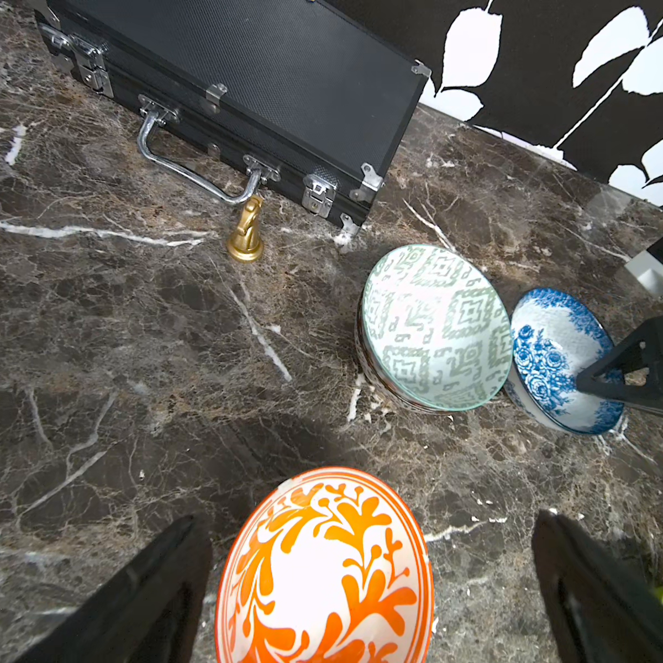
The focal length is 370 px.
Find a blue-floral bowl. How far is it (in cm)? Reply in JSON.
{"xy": [563, 339], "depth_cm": 33.7}
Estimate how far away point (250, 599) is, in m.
0.20
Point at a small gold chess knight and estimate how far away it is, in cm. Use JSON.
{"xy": [242, 245], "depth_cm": 29.4}
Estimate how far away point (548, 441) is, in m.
0.34
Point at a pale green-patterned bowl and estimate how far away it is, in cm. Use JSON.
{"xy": [437, 348], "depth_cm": 30.4}
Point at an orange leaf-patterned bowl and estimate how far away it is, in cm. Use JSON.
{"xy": [327, 576], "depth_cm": 22.9}
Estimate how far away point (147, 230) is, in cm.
29.5
